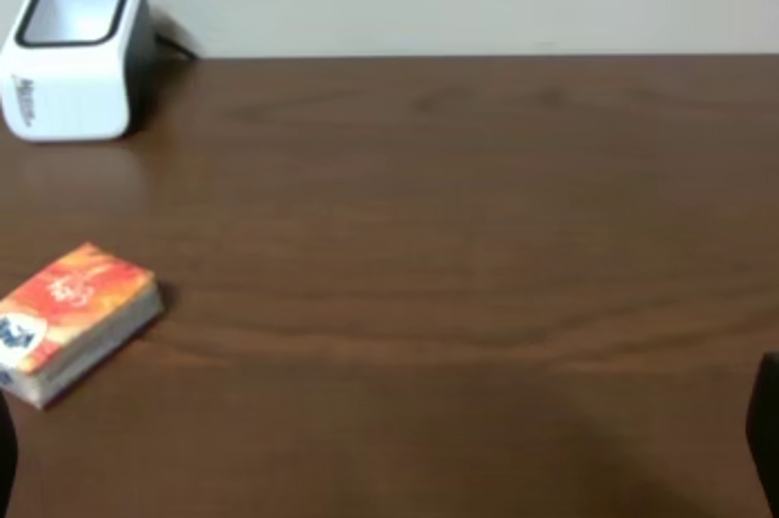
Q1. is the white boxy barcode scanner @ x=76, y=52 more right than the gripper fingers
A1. No.

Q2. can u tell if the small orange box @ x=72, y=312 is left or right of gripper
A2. Left.

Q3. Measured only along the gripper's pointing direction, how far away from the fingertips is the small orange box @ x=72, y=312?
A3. 186 millimetres.

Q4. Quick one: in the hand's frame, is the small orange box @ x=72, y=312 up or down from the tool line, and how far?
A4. 113 millimetres down.

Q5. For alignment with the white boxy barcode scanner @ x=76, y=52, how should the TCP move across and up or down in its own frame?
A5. 194 millimetres to the left, 54 millimetres down.

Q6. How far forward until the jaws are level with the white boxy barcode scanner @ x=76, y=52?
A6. 394 millimetres.

